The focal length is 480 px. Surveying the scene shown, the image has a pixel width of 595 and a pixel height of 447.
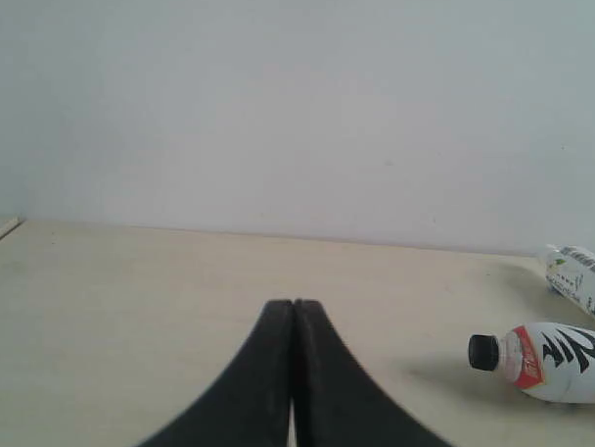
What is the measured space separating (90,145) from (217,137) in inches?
6.94

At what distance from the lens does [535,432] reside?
0.411m

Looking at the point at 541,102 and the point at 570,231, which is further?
the point at 570,231

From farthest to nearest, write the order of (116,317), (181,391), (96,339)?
(116,317) > (96,339) > (181,391)

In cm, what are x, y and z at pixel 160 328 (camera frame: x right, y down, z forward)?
(-14.2, 10.8, 50.1)

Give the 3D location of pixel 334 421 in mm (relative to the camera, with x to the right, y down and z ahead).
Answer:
(5, 28, 69)

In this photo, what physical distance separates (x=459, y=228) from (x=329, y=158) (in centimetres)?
22.5

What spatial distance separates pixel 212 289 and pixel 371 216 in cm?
26.4

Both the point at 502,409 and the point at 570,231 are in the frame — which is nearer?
the point at 502,409

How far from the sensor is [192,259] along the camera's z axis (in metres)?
0.641

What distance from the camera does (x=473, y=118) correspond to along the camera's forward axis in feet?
2.080

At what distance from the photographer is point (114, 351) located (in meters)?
0.464

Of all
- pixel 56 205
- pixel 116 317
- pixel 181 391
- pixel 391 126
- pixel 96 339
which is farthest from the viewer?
pixel 56 205

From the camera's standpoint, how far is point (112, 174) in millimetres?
683

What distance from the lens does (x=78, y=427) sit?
0.382 m

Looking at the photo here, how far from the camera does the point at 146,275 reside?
594 millimetres

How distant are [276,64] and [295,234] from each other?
253 millimetres

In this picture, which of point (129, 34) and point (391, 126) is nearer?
point (129, 34)

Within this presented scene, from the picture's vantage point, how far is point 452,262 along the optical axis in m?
0.692

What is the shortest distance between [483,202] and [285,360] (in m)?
0.667

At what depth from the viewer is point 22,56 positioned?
0.602m

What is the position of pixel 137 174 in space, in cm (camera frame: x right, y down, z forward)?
(-22.7, -6.9, 68.2)

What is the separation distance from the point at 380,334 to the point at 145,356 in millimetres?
239
